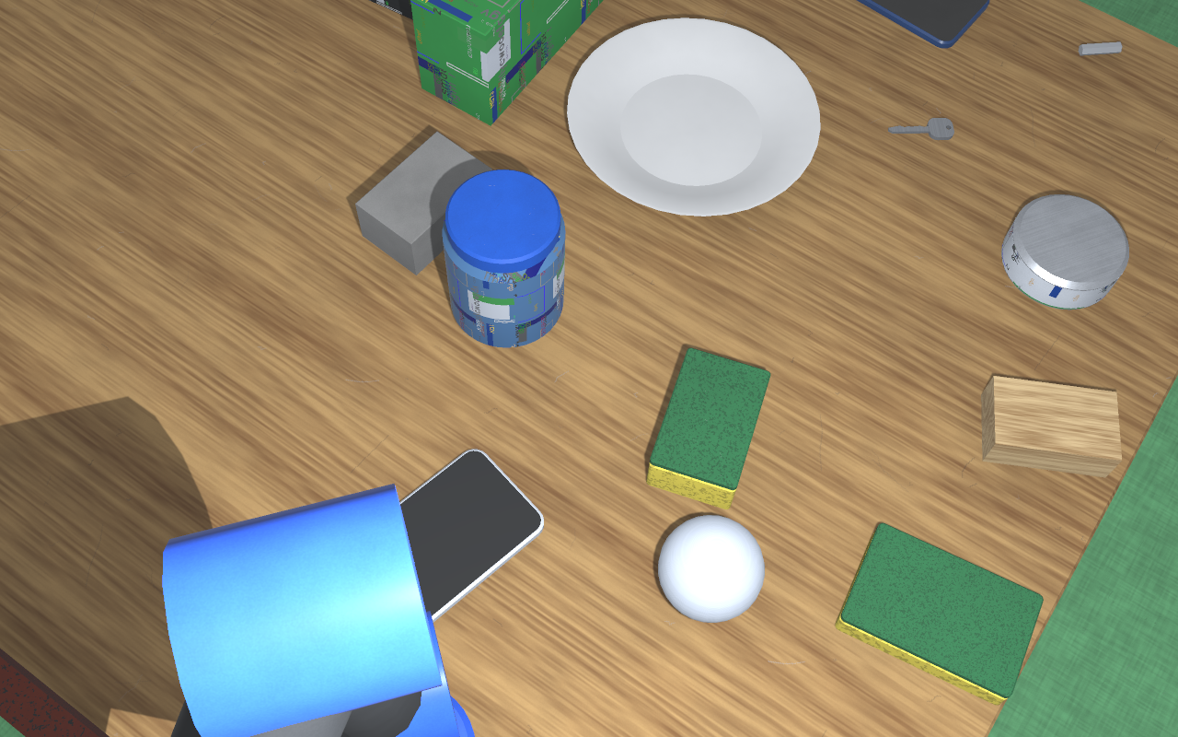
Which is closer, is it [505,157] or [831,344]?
[831,344]

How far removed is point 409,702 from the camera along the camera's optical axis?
53.8 centimetres

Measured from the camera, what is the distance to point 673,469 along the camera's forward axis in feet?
2.661

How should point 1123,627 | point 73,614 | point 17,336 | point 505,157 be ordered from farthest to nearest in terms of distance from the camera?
point 1123,627, point 505,157, point 17,336, point 73,614

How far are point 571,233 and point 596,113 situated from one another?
108mm

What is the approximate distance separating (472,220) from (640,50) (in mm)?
284

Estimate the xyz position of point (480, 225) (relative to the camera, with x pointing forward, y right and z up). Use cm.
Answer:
(81.0, -7.0, 9.3)

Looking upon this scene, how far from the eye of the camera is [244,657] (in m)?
0.355

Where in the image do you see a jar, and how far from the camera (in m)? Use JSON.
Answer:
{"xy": [504, 257], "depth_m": 0.799}

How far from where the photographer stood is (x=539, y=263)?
0.817 meters

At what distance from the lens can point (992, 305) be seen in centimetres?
92.5

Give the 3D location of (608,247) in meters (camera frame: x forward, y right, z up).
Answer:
(0.939, 0.015, 0.091)

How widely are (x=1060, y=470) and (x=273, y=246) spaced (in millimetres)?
586

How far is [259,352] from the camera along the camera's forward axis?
2.908 feet

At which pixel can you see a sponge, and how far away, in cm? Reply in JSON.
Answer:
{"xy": [941, 614], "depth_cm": 78.4}

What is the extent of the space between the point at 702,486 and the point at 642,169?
0.278m

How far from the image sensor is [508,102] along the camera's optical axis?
3.269 ft

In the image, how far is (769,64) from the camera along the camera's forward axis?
100.7cm

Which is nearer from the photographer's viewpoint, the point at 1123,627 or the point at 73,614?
the point at 73,614
